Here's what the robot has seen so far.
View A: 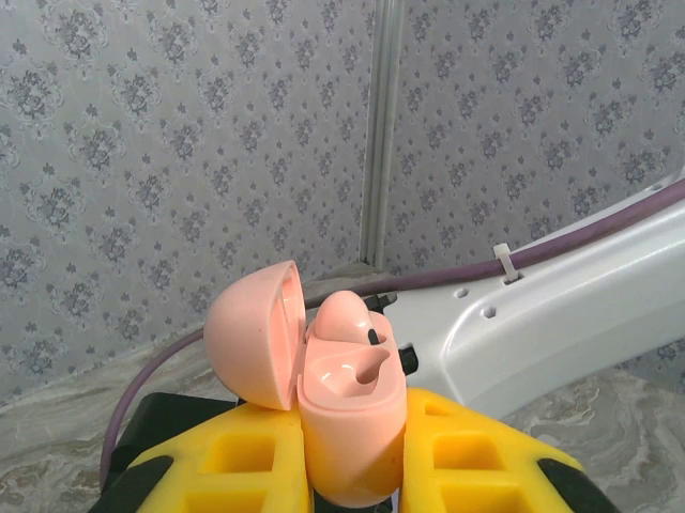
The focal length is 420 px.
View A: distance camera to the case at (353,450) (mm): 69
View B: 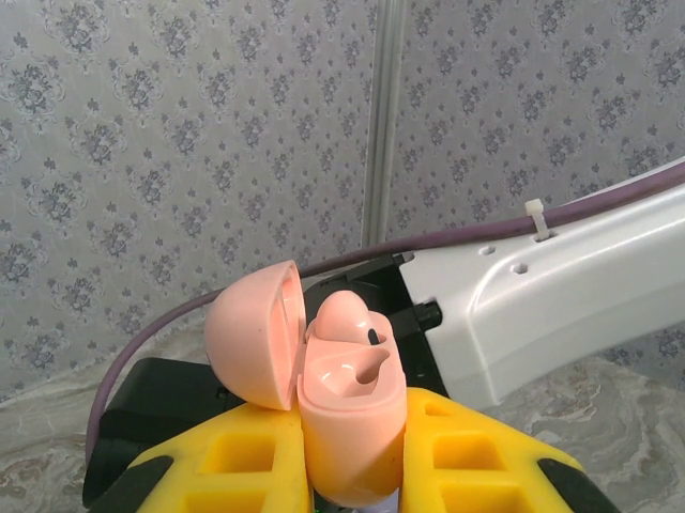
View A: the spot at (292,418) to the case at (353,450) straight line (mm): 12
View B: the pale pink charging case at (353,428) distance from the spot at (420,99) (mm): 850
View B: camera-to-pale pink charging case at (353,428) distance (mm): 69
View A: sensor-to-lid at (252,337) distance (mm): 70
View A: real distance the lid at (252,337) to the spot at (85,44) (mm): 574
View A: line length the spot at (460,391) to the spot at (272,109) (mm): 637
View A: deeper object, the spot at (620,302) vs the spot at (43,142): spot at (43,142)
